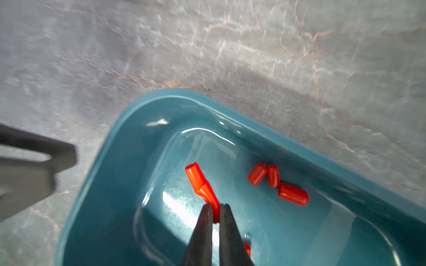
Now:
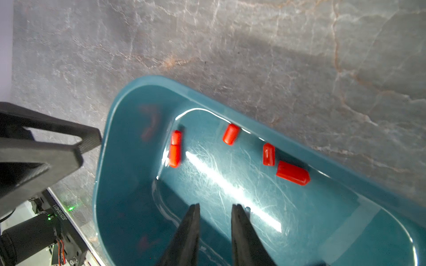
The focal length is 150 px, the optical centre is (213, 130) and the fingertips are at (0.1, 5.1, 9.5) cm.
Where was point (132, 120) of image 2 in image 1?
[134, 135]
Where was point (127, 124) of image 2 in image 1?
[127, 139]
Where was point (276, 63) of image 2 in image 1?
[273, 97]
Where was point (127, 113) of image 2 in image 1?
[132, 126]
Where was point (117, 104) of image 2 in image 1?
[127, 115]
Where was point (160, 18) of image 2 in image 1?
[164, 46]
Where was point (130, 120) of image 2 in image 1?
[132, 135]
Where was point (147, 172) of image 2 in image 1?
[131, 200]
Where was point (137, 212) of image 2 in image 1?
[113, 253]
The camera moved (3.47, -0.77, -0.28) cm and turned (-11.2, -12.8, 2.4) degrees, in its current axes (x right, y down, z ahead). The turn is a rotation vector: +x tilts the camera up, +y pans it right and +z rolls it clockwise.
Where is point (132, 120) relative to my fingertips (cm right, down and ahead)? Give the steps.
Same point in image 1: (134, 135)
Lens distortion: small
Corrected for the turn = (134, 135) rotated by (11.2, 12.8, -2.4) degrees = (172, 109)
Disparity in x = 172 − 132 = 40 px
Pixels from centre = 172 − 213 = -41 px
Depth = (focal length × move right − pixels from centre × move ahead) ÷ disparity = (150 × 3.47 − (-41) × (-0.28)) ÷ 40 = (520.5 − 11.48) ÷ 40 = 509.02 ÷ 40 = 12.7 cm
Right of the camera = (x − centre x) × depth ÷ focal length = (132 − 213) × 12.7 ÷ 150 = -6.9 cm
Down from the camera = (y − centre y) × depth ÷ focal length = (120 − 130) × 12.7 ÷ 150 = -0.8 cm
Offset = (right, down, depth) − fingertips = (-6.9, -0.8, 12.7) − (0.1, 5.1, 9.5) = (-7.0, -5.9, 3.2) cm
Would the fingertips close on that exact spot? no
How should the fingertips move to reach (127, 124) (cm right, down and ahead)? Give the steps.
Same point in image 1: (127, 139)
Lens distortion: small
Corrected for the turn = (127, 139) rotated by (11.2, 12.8, -2.4) degrees = (167, 113)
Disparity in x = 167 − 127 = 40 px
Pixels from centre = 167 − 213 = -46 px
Depth = (focal length × move right − pixels from centre × move ahead) ÷ disparity = (150 × 3.47 − (-46) × (-0.28)) ÷ 40 = (520.5 − 12.88) ÷ 40 = 507.62 ÷ 40 = 12.7 cm
Right of the camera = (x − centre x) × depth ÷ focal length = (127 − 213) × 12.7 ÷ 150 = -7.3 cm
Down from the camera = (y − centre y) × depth ÷ focal length = (124 − 130) × 12.7 ÷ 150 = -0.5 cm
Offset = (right, down, depth) − fingertips = (-7.3, -0.5, 12.7) − (0.1, 5.1, 9.5) = (-7.4, -5.6, 3.2) cm
Would the fingertips close on that exact spot? no
